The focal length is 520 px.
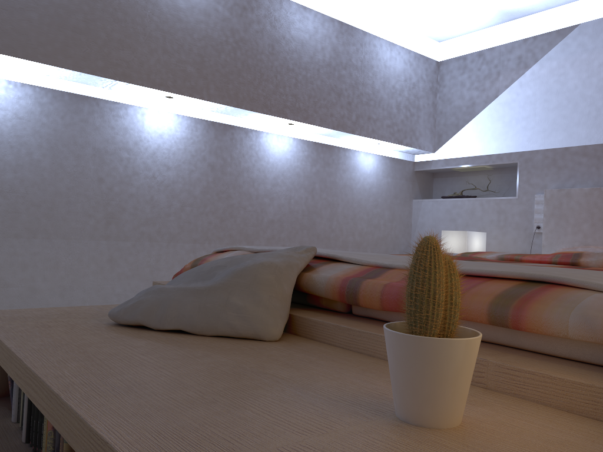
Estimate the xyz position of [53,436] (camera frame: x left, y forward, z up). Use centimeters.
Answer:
(51, 108, -43)

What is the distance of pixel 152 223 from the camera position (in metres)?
3.26

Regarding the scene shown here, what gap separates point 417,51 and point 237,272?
12.3 ft

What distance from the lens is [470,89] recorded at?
4.47 m

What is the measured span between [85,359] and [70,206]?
2.15 m

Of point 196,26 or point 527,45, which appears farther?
point 527,45

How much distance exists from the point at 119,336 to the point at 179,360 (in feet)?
0.90

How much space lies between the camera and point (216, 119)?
3.54m

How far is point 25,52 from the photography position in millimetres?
2590

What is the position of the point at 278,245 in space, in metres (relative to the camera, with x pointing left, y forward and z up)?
(0.17, 3.89, -0.15)

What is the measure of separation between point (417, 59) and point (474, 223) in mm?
1507

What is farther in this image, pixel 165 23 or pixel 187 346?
pixel 165 23

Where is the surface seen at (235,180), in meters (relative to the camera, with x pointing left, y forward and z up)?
(0.46, 3.64, 0.31)

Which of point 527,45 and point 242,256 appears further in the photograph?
point 527,45

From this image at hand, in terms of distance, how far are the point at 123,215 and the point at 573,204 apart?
3035 mm

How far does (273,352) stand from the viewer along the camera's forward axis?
1.16 metres

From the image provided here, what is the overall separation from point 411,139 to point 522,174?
3.12ft

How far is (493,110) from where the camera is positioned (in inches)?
169

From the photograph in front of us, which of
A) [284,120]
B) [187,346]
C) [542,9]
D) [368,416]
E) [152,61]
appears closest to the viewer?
[368,416]

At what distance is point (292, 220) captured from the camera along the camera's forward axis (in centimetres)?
397

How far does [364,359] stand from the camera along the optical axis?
1.14m

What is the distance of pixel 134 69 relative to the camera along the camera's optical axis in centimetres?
294

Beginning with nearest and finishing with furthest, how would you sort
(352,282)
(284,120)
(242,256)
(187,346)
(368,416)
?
(368,416), (187,346), (352,282), (242,256), (284,120)
